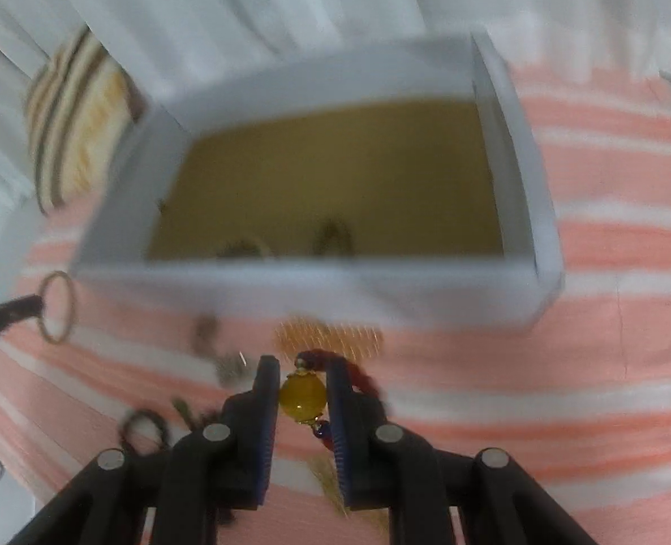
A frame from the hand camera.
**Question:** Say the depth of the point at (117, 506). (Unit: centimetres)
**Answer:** 4.5 cm

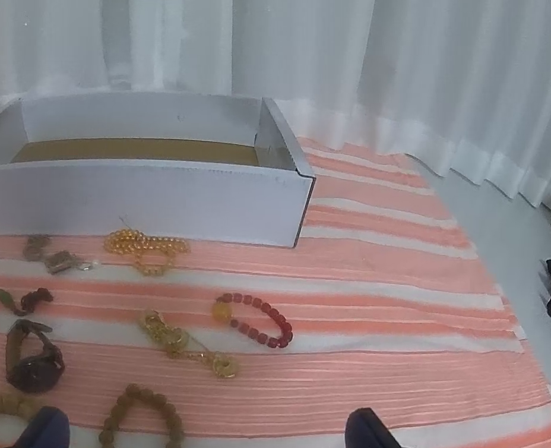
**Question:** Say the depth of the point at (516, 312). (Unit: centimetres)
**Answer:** 47.7 cm

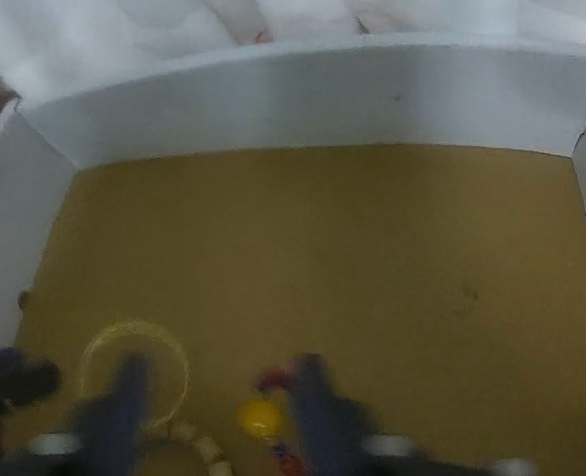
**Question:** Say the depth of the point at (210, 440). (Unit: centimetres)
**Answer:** 22.7 cm

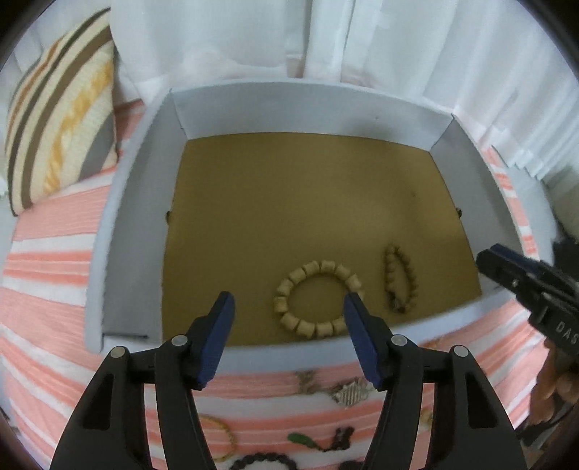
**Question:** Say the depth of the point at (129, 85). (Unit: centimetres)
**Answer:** 26.1 cm

